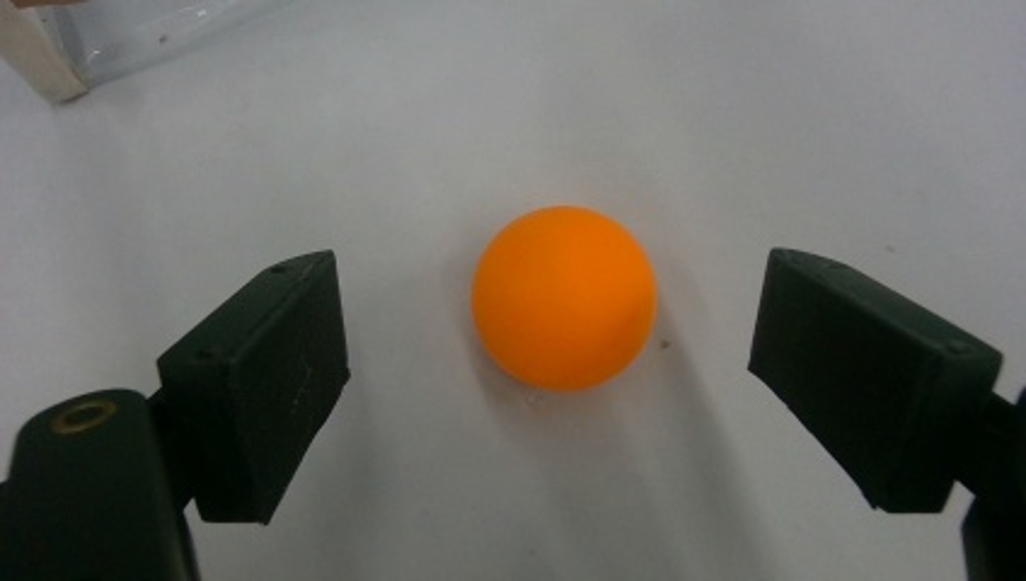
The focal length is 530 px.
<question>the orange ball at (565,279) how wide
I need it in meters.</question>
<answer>I'd say 0.038 meters.</answer>
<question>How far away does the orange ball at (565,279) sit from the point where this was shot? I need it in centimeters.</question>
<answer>10.2 centimeters.</answer>
